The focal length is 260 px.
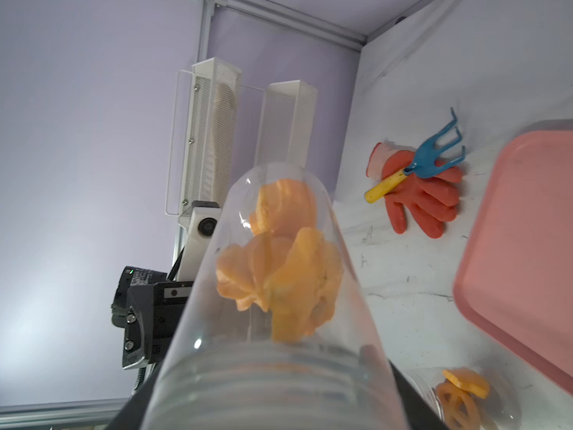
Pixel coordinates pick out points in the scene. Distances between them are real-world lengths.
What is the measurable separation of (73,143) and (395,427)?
72.8 centimetres

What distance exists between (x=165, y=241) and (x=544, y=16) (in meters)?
0.757

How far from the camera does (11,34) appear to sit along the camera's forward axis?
18.98 inches

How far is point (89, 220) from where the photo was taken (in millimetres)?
597

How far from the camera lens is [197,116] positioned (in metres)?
0.598

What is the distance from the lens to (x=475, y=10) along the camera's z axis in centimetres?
39.2

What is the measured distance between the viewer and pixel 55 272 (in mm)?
601

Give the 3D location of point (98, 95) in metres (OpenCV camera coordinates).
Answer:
(-0.417, -0.246, 0.548)

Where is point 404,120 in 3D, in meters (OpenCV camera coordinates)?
(0.220, -0.166, 0.503)

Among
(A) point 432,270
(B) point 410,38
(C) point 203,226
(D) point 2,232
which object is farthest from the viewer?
(D) point 2,232

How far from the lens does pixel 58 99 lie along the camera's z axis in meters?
0.528

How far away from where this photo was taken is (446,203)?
0.383 m

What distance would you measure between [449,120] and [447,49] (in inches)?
4.43

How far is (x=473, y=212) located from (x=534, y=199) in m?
0.069

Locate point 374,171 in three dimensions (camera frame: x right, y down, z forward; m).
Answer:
(0.180, -0.083, 0.549)

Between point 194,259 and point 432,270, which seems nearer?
point 194,259

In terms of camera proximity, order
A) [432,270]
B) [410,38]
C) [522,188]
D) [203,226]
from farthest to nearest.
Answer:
[410,38], [432,270], [522,188], [203,226]

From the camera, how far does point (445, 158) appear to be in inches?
16.01

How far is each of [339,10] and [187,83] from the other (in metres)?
0.373

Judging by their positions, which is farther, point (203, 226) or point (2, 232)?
point (2, 232)

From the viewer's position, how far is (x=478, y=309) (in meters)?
0.347

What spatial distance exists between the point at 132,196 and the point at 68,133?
179 mm

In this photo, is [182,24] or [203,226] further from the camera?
[182,24]
